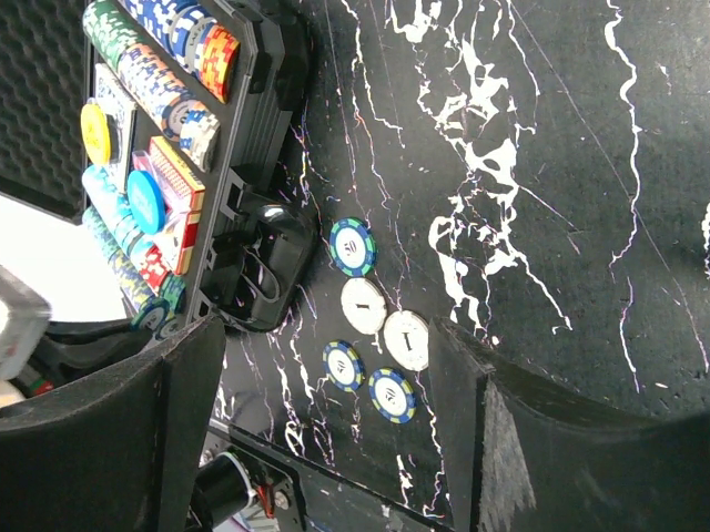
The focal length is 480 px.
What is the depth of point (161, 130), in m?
0.329
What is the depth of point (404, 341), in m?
0.309
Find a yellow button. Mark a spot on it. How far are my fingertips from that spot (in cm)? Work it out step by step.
Where the fingertips would meet: pixel (322, 328), depth ~ 14.9 cm
Yellow button: pixel (93, 122), depth ~ 39.7 cm
Ahead = object depth - fingertip depth = 39.7 - 14.9 = 24.8 cm
Right of the fingertips ~ -20.4 cm
Down from the fingertips ~ -14.1 cm
Distance = sqrt(ahead**2 + right**2 + down**2) = sqrt(24.8**2 + (-20.4)**2 + (-14.1)**2) = 35.1 cm
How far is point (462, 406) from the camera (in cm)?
10.4
